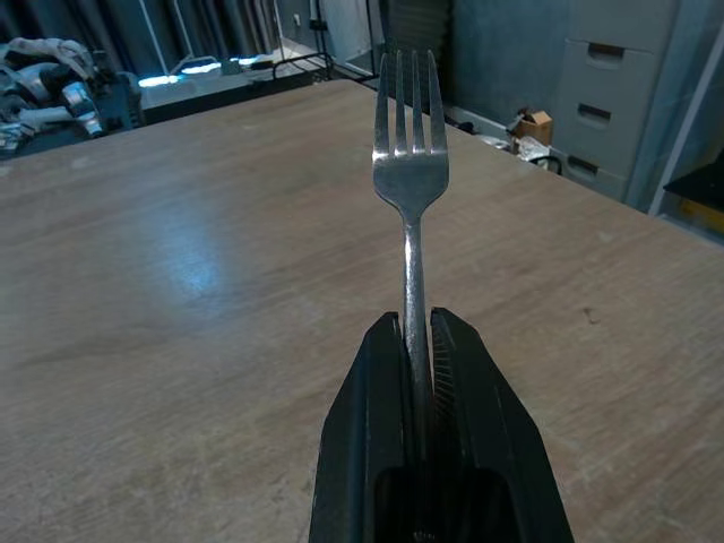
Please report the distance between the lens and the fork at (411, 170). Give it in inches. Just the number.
5.4
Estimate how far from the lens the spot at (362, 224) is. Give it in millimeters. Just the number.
293
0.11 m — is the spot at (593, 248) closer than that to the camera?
no
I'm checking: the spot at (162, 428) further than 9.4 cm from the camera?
yes
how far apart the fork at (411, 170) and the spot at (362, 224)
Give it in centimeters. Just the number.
15.7
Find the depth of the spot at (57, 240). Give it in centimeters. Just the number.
31.6
